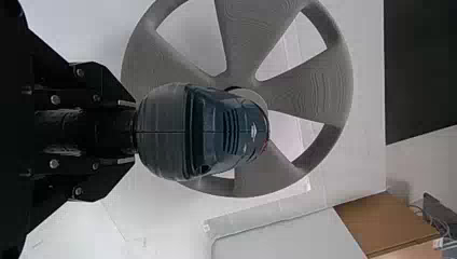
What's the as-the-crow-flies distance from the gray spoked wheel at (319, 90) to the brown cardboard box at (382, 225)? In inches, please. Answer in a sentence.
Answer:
From the gray spoked wheel at (319, 90) to the brown cardboard box at (382, 225) it is 45.0 in.
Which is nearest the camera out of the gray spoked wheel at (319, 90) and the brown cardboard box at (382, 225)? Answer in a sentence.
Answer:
Between the gray spoked wheel at (319, 90) and the brown cardboard box at (382, 225), the one that comes first in depth is the gray spoked wheel.
